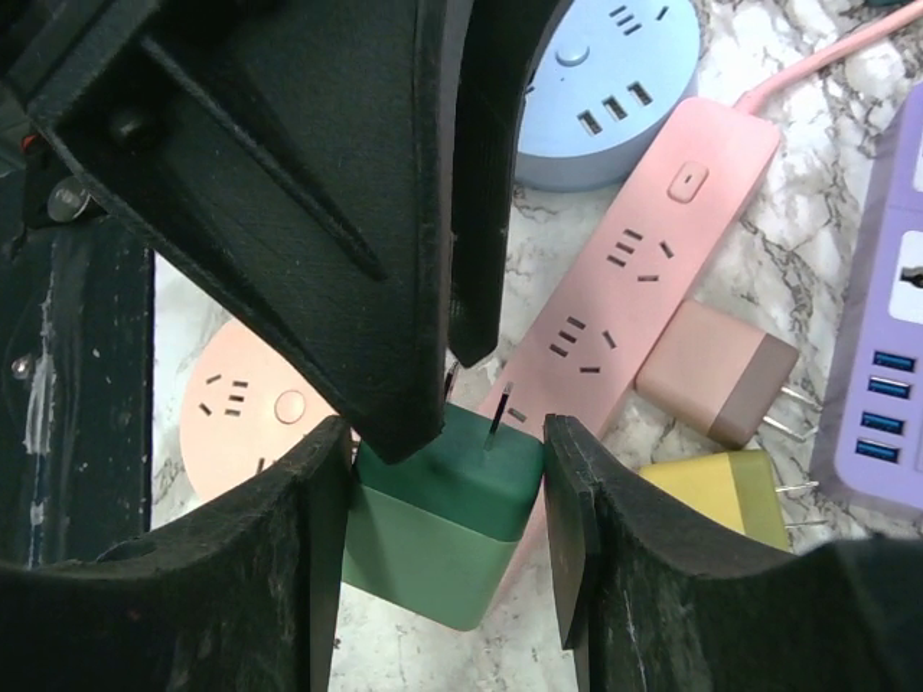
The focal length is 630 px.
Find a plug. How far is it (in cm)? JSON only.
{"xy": [716, 368], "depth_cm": 22.5}
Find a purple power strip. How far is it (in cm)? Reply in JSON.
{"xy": [919, 421], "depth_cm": 20.1}
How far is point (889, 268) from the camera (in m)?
0.22
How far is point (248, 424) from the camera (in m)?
0.27
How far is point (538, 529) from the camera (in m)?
0.23
